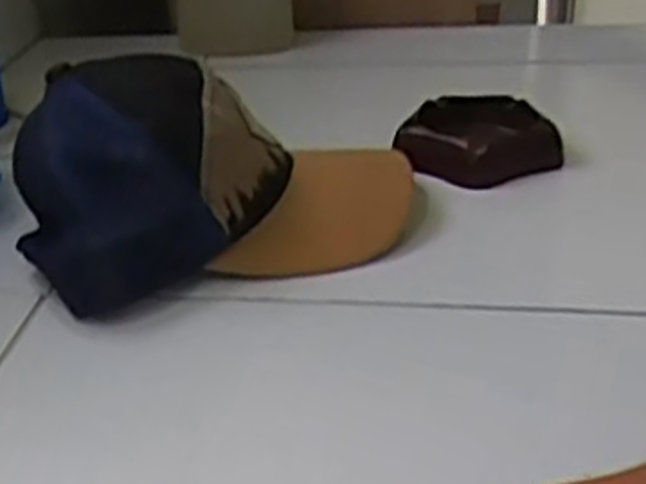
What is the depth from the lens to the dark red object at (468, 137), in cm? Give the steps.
Edges: (392, 145), (563, 145)
Actual size parallel to the image plane ≈ 11.3 cm
Size in pixels = 563 − 392 = 171 px
Focal length ≈ 1010 px
Distance from the camera = focal length × actual size ÷ size in pixels = 1010 × 11.3 ÷ 171 = 66.7 cm
